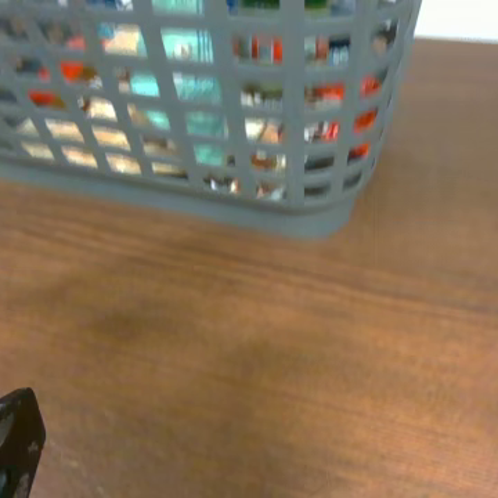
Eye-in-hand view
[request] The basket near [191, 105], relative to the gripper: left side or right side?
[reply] Left.
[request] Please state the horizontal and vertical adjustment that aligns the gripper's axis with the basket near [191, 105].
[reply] 4.9 cm to the left / 4.0 cm up.
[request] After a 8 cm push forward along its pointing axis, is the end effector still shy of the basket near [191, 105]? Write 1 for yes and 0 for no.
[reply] 1
